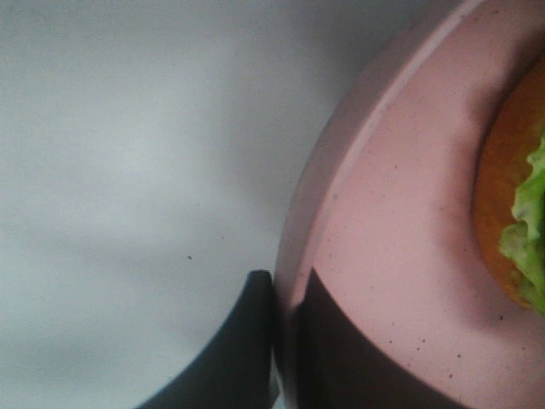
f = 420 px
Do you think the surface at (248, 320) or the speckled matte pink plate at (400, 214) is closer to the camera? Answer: The surface at (248, 320)
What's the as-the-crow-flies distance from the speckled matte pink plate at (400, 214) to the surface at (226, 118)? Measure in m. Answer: Approx. 0.101 metres
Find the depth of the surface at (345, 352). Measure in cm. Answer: Approx. 7.6 centimetres
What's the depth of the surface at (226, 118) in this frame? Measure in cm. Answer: Approx. 20.5 centimetres
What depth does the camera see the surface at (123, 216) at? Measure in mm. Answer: Approx. 191 millimetres
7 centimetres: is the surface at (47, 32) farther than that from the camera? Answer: Yes
